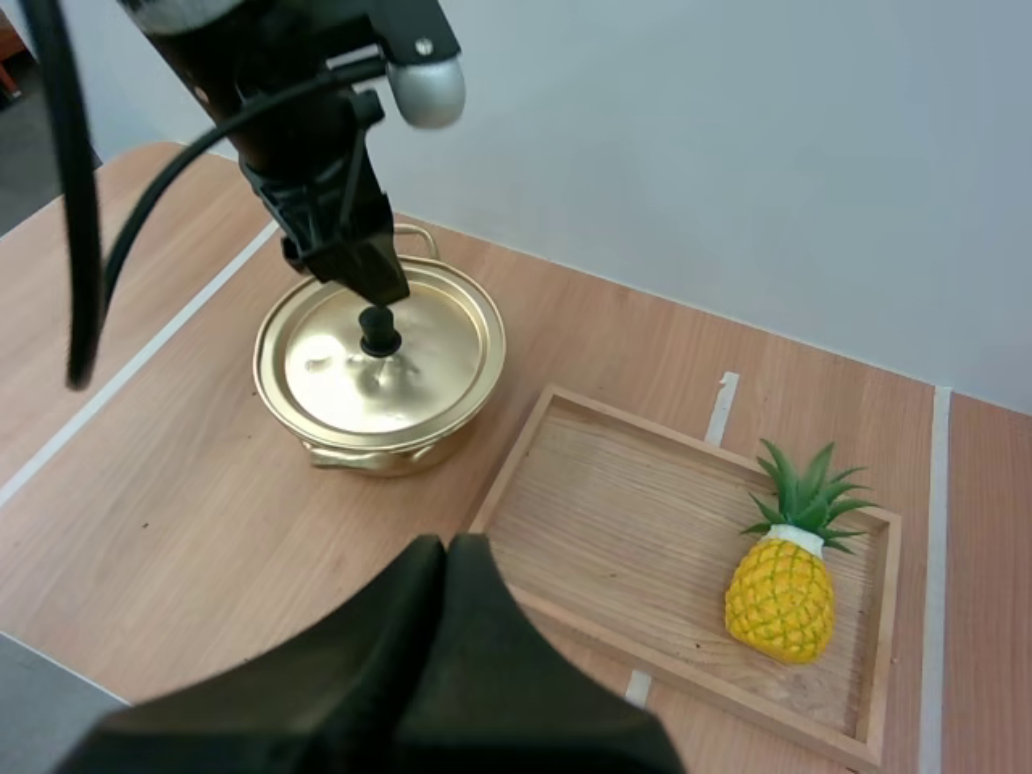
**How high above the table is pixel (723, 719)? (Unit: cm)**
0.0 cm

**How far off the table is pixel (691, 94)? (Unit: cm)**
18.7 cm

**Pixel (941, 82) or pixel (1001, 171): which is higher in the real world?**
pixel (941, 82)

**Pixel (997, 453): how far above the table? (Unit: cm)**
0.0 cm

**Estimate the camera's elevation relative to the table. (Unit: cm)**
40.6 cm

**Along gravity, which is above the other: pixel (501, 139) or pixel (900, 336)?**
pixel (501, 139)

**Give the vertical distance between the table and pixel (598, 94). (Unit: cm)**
17.1 cm

